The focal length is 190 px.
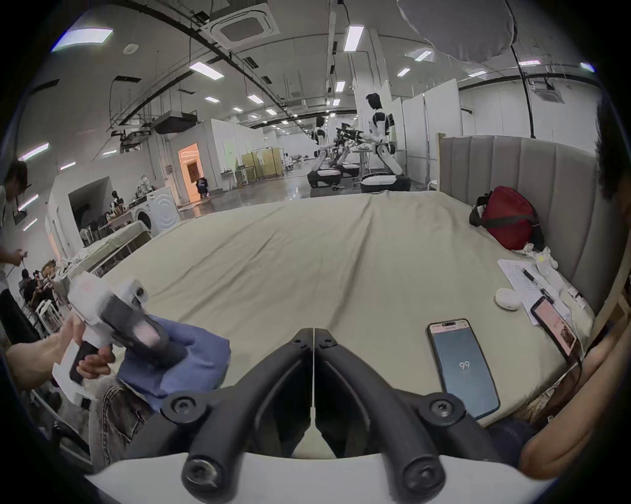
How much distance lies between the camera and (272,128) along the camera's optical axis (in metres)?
6.646

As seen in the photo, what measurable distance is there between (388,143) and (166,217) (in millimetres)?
3462

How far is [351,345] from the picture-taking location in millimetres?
248

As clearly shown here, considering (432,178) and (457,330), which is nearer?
(457,330)

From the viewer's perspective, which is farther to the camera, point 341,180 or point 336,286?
point 341,180

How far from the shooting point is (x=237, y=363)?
234 mm

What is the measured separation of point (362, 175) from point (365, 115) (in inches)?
87.45

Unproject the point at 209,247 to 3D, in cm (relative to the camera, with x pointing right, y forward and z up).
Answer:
(-41.5, 65.3, 2.0)

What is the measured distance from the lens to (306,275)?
0.415 m

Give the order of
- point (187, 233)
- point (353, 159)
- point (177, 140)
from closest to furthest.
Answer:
point (187, 233)
point (353, 159)
point (177, 140)

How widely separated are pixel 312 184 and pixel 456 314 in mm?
3885

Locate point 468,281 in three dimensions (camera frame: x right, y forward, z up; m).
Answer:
(0.324, 0.306, -0.063)

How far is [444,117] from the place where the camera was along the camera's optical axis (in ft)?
5.879

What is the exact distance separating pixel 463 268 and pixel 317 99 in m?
8.938

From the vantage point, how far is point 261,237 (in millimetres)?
653

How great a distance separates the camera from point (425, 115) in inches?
87.43

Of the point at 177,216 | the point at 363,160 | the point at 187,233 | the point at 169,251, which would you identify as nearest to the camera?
the point at 169,251

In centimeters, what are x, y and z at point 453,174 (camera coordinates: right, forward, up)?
(75.5, 78.5, 43.0)

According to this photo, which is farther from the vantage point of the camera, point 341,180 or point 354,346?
point 341,180

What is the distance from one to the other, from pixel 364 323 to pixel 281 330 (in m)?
0.136

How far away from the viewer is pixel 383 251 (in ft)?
1.517

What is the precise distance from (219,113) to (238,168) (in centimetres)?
285.4

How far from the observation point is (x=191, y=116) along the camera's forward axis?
15.485 feet
